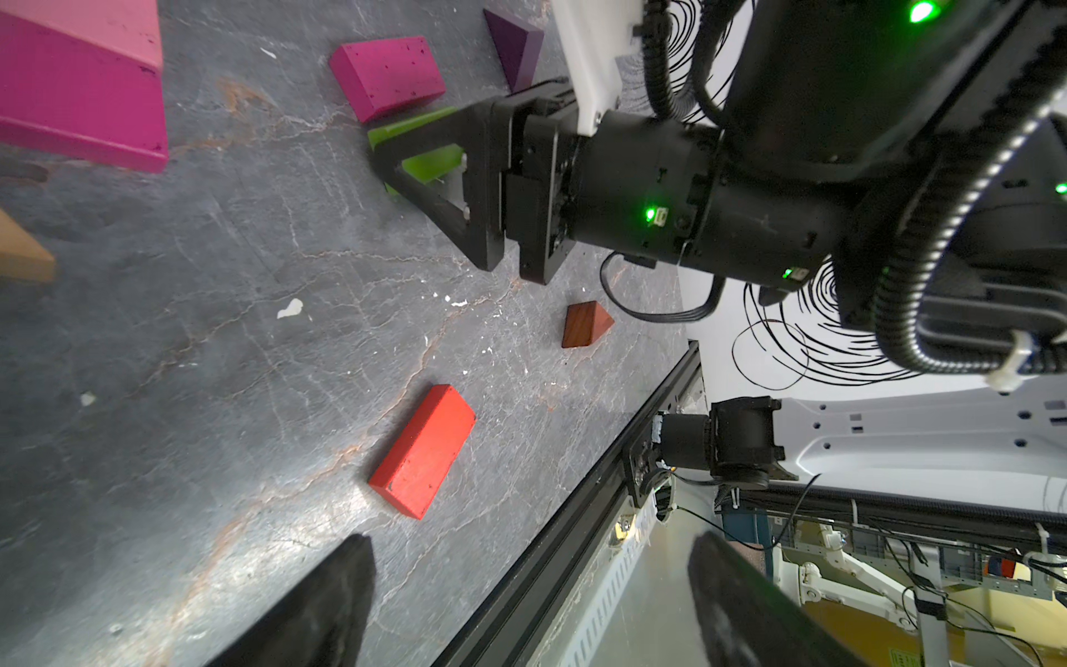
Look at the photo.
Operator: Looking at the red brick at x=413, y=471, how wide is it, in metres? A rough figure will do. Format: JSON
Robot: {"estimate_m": 0.03}
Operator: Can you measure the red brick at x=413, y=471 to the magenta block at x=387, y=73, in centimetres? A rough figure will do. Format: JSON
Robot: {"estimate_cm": 19}
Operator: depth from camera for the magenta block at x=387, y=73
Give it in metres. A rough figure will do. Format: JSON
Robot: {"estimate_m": 0.19}
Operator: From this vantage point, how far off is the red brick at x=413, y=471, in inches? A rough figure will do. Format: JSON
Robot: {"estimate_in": 7}
